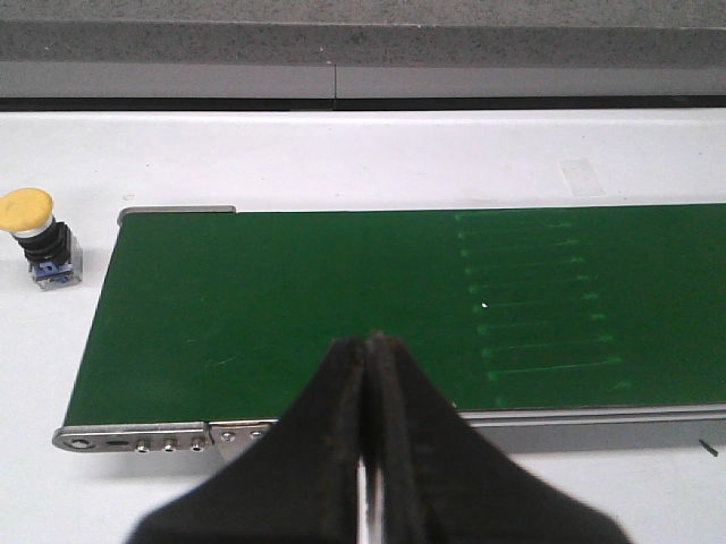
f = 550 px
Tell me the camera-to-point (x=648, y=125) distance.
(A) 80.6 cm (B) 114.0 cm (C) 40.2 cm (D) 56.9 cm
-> D
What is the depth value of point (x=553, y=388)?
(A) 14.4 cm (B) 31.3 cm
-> B
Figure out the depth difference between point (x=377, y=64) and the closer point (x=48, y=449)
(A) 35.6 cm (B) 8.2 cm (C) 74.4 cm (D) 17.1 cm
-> D
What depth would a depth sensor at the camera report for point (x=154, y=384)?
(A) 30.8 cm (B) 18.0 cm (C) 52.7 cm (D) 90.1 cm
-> A
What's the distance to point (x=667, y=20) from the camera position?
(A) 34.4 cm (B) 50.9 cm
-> B
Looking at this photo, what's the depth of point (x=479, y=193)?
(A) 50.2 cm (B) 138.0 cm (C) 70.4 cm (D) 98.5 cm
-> A
